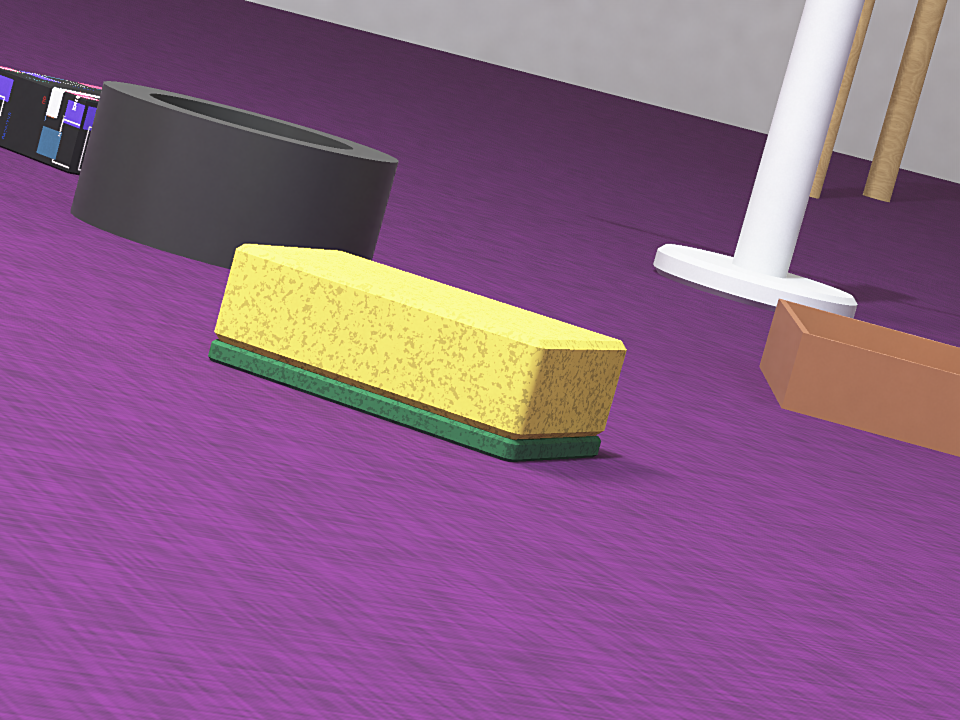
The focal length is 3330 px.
point <75, 154> depth from viewpoint = 1.337 metres.
distant one of the sponge at <417, 353>, point <172, 263> = Point <172, 263>.
point <334, 524> camera range = 0.722 metres.
point <150, 154> to the sponge at <417, 353> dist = 0.291 metres.
point <258, 276> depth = 0.912 metres.
distance point <172, 263> to point <111, 223> = 0.049 metres.
depth to point <111, 223> = 1.166 metres.
camera-to-point <258, 341> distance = 0.912 metres.
